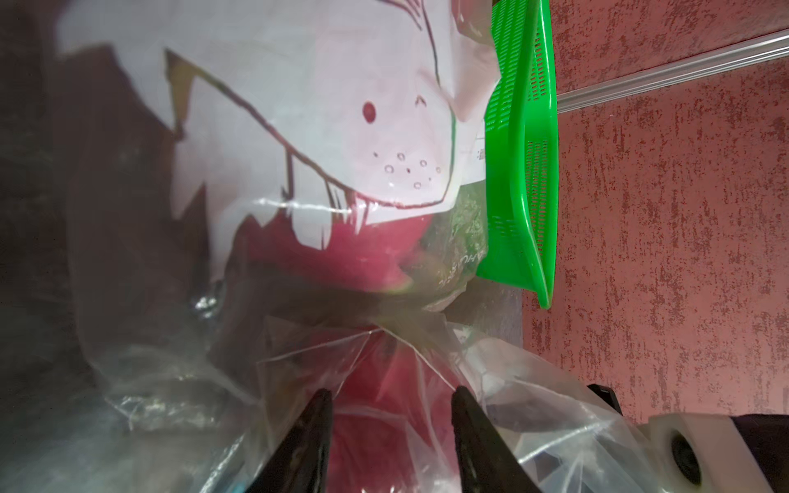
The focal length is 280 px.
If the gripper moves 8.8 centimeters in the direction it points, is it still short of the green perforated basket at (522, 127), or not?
Yep
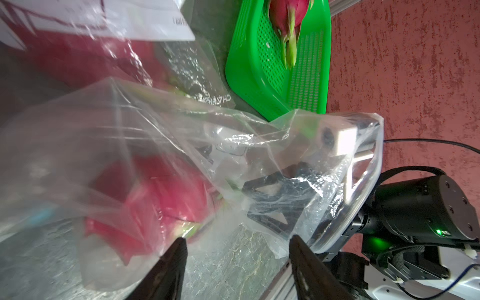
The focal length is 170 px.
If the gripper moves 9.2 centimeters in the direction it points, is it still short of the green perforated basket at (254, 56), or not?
Yep
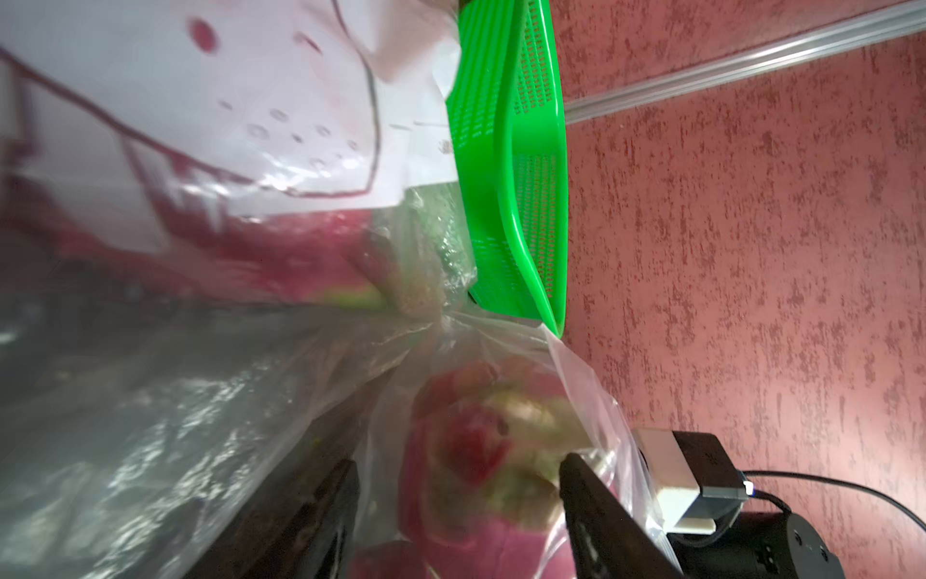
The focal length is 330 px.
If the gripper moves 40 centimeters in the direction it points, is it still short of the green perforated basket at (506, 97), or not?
Nope
